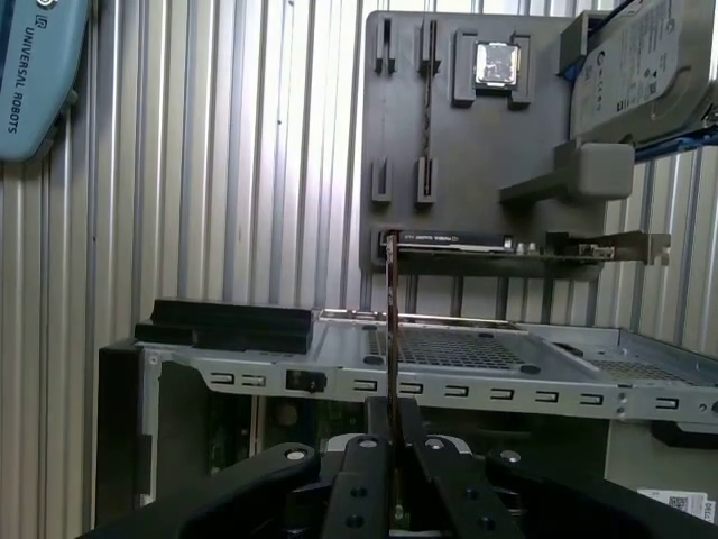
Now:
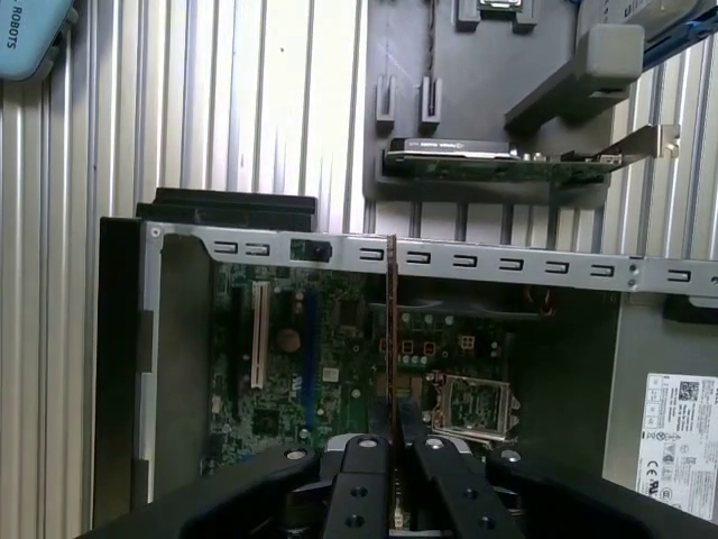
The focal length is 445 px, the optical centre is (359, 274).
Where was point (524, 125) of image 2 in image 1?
[518, 207]
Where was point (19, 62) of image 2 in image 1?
[20, 145]
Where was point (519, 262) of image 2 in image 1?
[510, 391]
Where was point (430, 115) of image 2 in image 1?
[425, 195]
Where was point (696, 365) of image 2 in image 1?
[685, 482]
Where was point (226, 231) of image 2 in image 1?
[222, 362]
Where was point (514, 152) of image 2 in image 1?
[508, 244]
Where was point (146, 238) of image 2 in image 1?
[144, 366]
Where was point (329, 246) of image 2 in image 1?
[323, 377]
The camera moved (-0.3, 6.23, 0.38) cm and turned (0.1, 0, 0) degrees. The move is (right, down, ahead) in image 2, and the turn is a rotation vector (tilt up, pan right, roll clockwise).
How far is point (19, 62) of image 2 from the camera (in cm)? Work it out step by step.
Same point in image 1: (20, 145)
Lens distortion: small
With the camera's turn undone = (20, 145) rotated by (-0.1, 0, 0) degrees = (20, 146)
Shift in y = 146 - 62 = 84 px
Pixels from centre = 146 - 274 = -128 px
Depth = (focal length × move down - pixels from centre × move ahead) / shift = (445 × 6.23 - (-128) × 0.38) / 84 = (2772.35 - (-48.64)) / 84 = 2820.99 / 84 = 33.6 cm
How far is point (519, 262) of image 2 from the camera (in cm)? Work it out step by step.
Same point in image 1: (510, 391)
Lens distortion: small
With the camera's turn undone = (510, 391) rotated by (-0.1, 0, 0) degrees = (510, 392)
Shift in y = 392 - 262 = 130 px
Pixels from centre = 392 - 274 = 118 px
Depth = (focal length × move down - pixels from centre × move ahead) / shift = (445 × 6.23 - 118 × 0.38) / 130 = (2772.35 - 44.84) / 130 = 2727.51 / 130 = 21.0 cm
